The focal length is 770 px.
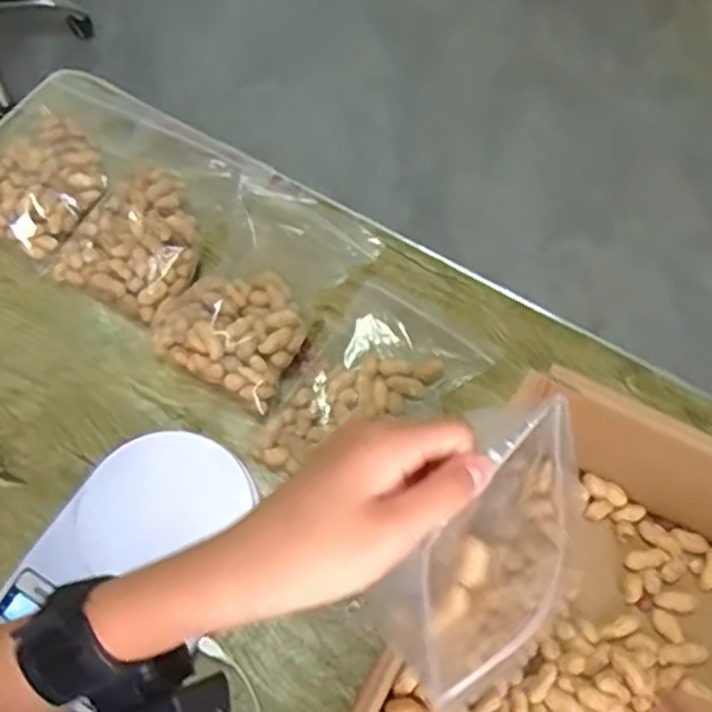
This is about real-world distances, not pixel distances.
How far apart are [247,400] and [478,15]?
1426 millimetres

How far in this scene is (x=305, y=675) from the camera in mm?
580

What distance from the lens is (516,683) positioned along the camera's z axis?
0.56 m

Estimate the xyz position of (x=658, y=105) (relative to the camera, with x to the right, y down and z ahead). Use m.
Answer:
(0.701, -0.578, 1.804)

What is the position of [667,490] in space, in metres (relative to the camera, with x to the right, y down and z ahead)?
(0.243, 0.105, 0.594)

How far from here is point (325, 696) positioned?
57.6 centimetres

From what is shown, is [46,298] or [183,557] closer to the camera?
[183,557]

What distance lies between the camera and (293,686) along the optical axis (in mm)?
576

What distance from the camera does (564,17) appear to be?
1820 mm

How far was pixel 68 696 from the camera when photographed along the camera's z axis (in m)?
0.31

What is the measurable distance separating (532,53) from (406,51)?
0.940ft

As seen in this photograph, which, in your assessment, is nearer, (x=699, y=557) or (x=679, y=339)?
(x=699, y=557)

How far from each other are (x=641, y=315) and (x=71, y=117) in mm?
1267

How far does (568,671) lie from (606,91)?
1.54 metres

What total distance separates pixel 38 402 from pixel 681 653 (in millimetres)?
571

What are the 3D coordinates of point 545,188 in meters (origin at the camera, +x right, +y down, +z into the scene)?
(0.419, -0.369, 1.717)

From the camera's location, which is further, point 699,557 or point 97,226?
point 97,226

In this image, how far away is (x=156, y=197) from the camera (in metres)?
0.77

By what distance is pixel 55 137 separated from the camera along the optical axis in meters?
0.82

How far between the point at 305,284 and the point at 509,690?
0.40 metres

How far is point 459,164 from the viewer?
1.72m

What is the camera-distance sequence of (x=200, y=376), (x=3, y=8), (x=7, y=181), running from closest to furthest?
(x=200, y=376), (x=7, y=181), (x=3, y=8)

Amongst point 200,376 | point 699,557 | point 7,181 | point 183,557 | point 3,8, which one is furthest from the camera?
point 3,8
